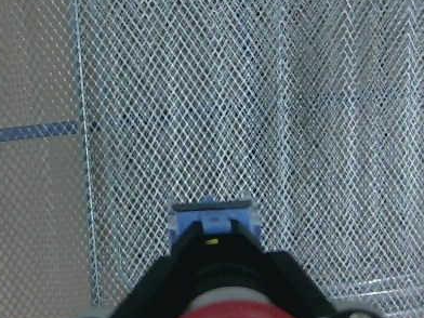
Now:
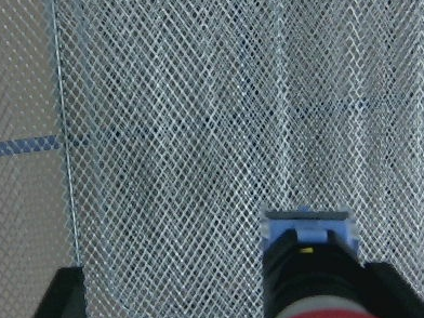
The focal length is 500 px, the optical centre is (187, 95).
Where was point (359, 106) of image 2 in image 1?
[352, 99]
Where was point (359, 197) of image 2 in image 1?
[350, 184]
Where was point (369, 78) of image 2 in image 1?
[360, 74]
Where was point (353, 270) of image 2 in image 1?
on the gripper
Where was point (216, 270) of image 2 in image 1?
hidden
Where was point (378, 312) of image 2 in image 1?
on the gripper
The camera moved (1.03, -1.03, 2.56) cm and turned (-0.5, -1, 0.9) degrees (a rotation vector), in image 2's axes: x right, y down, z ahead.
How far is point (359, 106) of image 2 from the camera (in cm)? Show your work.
Same point in image 1: (352, 99)
Lens distortion: small
With the camera's turn undone = (352, 99) rotated by (0.5, 1, -0.9) degrees = (362, 92)
Parallax in y = 92 - 106 = -14 px
Pixels from centre = 92 - 95 = -3 px
Depth = (focal length × move down - pixels from centre × move ahead) / parallax = (500 × (-1.03) - (-3) × 2.56) / (-14) = (-515 - (-7.68)) / (-14) = -507.32 / (-14) = 36.2 cm
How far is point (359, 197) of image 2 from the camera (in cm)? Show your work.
Same point in image 1: (350, 184)
Lens distortion: small
With the camera's turn undone = (350, 184) rotated by (0.5, 1, -0.9) degrees = (361, 177)
Parallax in y = 177 - 197 = -20 px
Pixels from centre = 177 - 95 = 82 px
Depth = (focal length × move down - pixels from centre × move ahead) / parallax = (500 × (-1.03) - 82 × 2.56) / (-20) = (-515 - 209.92) / (-20) = -724.92 / (-20) = 36.2 cm
